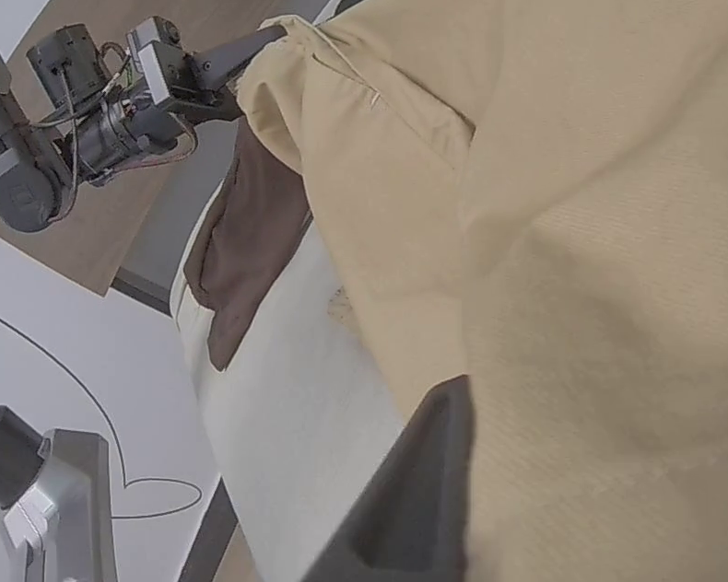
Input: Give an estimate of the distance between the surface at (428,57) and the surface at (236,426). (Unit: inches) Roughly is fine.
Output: About 15 inches
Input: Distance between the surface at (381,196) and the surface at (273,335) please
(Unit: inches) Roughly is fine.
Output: About 11 inches
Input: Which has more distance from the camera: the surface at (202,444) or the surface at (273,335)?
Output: The surface at (202,444)
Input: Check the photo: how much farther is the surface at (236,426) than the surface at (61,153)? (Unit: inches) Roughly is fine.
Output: About 3 inches
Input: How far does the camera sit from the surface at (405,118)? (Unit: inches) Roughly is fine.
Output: About 8 inches
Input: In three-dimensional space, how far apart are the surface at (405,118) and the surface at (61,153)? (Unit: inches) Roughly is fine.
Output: About 13 inches
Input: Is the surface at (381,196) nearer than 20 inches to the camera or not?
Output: Yes
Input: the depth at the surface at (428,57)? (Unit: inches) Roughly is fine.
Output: About 8 inches
